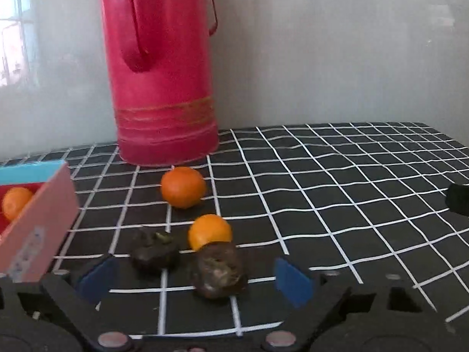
Operator: Can you tell whether the orange at (x=182, y=185) is broader than 0.81 inches?
Robot: yes
Operator: What distance separates the tangerine at (x=17, y=197) from the camera? No need to be exact.
Robot: 10 inches
